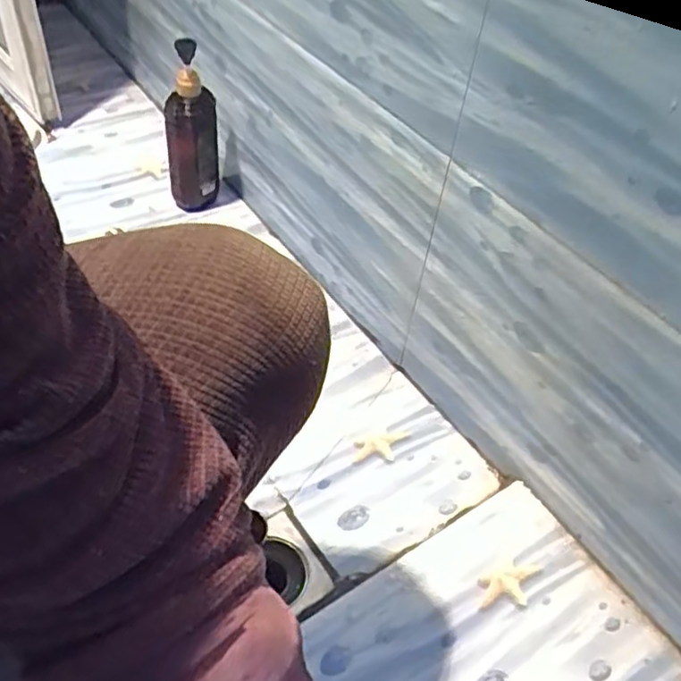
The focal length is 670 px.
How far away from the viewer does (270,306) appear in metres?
0.316

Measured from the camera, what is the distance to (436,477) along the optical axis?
2.355 feet

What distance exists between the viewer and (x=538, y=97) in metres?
0.494

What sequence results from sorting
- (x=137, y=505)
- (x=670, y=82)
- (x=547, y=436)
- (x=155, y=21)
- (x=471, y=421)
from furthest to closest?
(x=155, y=21) → (x=471, y=421) → (x=547, y=436) → (x=670, y=82) → (x=137, y=505)

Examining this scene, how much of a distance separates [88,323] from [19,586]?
0.305ft

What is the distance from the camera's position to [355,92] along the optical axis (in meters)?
0.695

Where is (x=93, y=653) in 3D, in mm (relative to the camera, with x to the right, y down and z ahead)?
(-91, 116, 250)

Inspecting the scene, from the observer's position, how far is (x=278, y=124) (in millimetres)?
859

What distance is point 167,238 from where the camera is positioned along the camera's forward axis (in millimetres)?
331

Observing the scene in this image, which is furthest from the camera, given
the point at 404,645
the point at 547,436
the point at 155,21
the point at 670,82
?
the point at 155,21

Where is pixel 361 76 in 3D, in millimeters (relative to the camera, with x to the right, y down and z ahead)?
(22, -272, 695)

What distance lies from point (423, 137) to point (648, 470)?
14.00 inches

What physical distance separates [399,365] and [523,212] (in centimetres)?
29.6

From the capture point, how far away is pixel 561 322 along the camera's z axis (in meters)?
0.574

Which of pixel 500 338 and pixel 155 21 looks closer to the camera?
pixel 500 338

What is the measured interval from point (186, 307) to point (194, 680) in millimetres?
152

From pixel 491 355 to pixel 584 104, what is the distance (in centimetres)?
25.4

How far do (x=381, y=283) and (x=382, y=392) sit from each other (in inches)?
5.09

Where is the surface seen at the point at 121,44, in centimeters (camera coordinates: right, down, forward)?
(-39.7, -53.8, 122.5)

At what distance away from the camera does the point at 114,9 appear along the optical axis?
1.197 meters

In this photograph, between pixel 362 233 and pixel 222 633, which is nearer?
pixel 222 633

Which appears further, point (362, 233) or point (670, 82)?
point (362, 233)

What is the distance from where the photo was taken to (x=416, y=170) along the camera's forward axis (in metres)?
0.660
